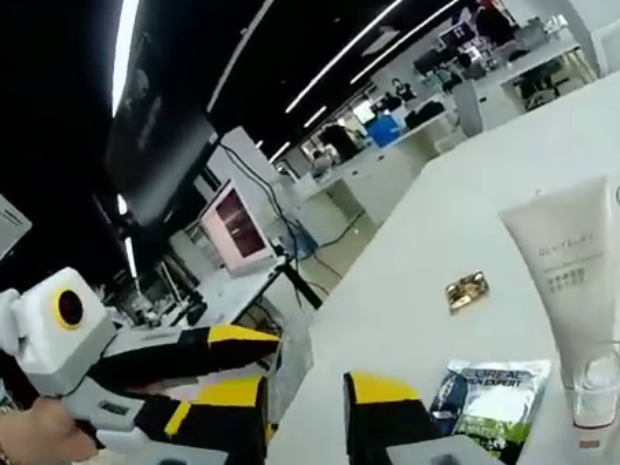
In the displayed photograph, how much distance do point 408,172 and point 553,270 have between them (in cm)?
264.1

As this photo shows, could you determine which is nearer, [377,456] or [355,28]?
[377,456]

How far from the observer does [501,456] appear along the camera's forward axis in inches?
5.53

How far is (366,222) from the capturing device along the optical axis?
3673mm

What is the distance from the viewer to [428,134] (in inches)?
103.79

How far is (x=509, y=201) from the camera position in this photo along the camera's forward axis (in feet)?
1.499

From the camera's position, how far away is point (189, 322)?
811 millimetres

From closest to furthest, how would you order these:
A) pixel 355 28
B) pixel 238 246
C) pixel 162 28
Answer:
pixel 238 246
pixel 162 28
pixel 355 28

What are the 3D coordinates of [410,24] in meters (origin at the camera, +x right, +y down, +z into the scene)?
(1.969, -4.123, 4.388)

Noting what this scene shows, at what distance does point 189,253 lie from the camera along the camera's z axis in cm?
533.6

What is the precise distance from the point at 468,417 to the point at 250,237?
2.120 ft

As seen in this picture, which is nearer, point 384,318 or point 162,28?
point 384,318

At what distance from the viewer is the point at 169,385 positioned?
171 mm

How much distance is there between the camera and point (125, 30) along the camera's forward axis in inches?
50.59

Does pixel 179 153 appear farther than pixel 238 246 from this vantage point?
No

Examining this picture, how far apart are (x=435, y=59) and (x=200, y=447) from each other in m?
5.787

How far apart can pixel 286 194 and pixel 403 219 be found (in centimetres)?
335.4

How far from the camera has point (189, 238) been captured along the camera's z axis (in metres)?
5.418

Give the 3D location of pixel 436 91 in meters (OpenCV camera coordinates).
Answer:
(2.357, -2.663, 4.622)

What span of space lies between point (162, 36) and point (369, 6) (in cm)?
315.7

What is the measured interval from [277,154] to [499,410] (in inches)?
226.50

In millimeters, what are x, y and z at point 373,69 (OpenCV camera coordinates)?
(1265, -3276, 5081)

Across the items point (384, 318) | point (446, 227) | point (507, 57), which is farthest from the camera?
point (507, 57)
